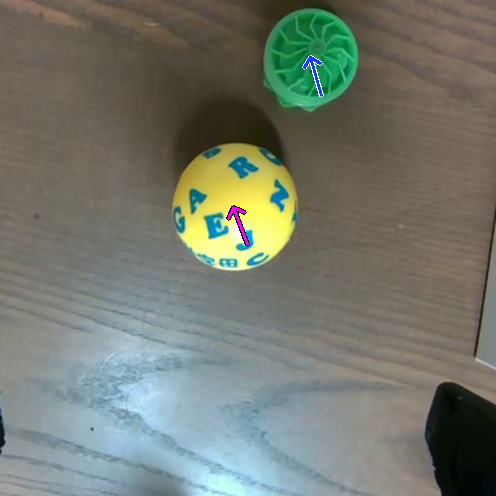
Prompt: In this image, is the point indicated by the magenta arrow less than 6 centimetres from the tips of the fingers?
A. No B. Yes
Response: A. No

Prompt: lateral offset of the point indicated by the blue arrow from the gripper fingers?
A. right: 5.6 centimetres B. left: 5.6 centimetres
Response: A. right: 5.6 centimetres

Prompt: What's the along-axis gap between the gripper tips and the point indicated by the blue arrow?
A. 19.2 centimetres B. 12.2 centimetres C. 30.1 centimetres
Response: A. 19.2 centimetres

